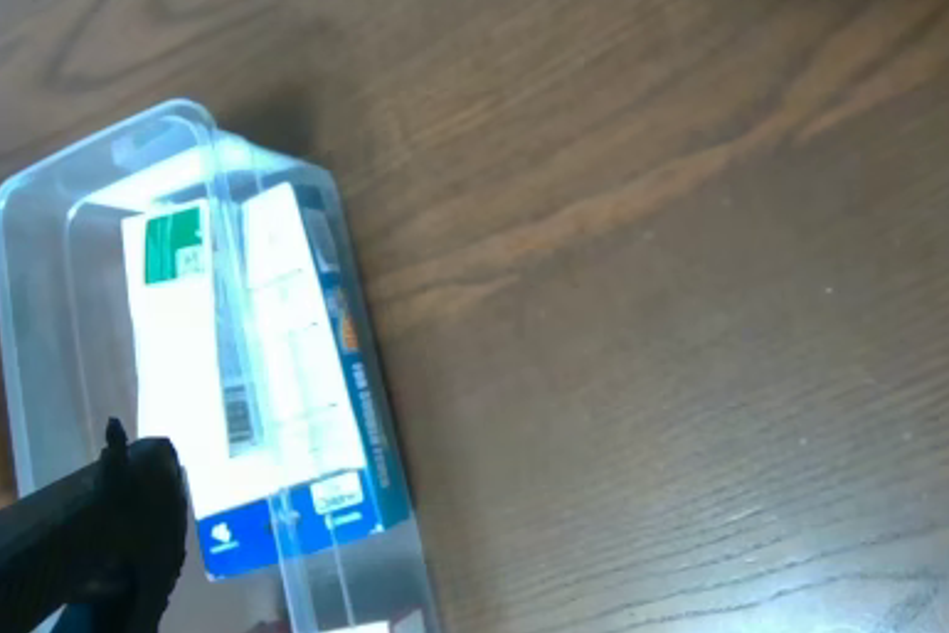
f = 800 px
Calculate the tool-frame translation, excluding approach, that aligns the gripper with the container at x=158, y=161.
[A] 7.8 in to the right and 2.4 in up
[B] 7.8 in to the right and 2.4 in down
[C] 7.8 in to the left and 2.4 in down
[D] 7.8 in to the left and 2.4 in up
C
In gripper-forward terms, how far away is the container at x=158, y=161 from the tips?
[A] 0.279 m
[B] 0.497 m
A
